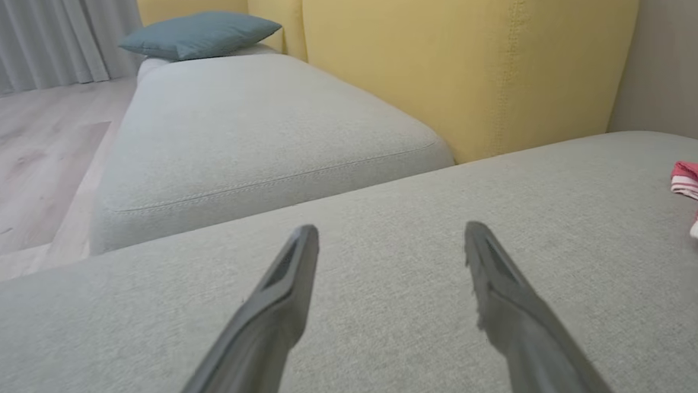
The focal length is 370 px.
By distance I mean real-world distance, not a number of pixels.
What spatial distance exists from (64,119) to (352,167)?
2265 millimetres

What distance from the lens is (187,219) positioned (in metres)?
0.499

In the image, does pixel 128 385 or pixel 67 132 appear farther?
pixel 67 132

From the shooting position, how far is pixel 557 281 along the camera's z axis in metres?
0.236

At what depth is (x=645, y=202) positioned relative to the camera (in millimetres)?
315

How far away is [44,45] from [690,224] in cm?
384.5

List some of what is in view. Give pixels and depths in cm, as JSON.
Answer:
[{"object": "blue-grey pillow", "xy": [200, 34], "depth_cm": 145.9}]

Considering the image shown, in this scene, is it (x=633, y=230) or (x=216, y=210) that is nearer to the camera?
(x=633, y=230)

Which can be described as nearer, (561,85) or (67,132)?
(561,85)

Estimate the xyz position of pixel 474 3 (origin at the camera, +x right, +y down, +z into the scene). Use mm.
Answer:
(196, -303, 564)

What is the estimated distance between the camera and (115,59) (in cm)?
314.4

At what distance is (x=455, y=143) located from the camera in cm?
68.1

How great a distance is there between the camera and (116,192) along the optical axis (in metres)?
0.520

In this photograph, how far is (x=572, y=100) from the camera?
1.949ft

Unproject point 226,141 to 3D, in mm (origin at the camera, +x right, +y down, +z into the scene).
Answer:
(-187, -85, 595)

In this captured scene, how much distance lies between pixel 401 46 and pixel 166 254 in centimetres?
65.0

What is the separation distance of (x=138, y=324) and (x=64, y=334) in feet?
0.159

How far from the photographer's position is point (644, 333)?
0.639 feet
